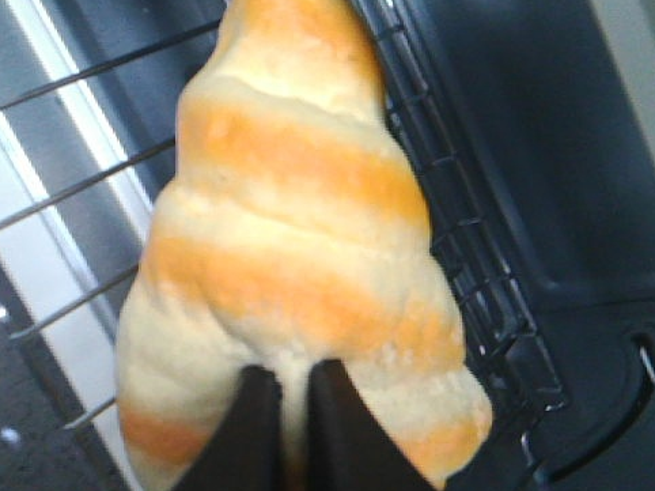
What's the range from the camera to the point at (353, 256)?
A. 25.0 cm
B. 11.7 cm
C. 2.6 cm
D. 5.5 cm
B. 11.7 cm
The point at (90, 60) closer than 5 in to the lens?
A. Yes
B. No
B. No
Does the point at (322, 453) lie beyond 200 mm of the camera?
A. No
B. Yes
A. No
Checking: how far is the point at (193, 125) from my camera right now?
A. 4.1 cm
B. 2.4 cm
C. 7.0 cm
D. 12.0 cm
D. 12.0 cm
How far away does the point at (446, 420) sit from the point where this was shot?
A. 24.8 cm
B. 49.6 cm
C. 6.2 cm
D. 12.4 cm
D. 12.4 cm
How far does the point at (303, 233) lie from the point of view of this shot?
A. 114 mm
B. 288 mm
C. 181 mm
A. 114 mm
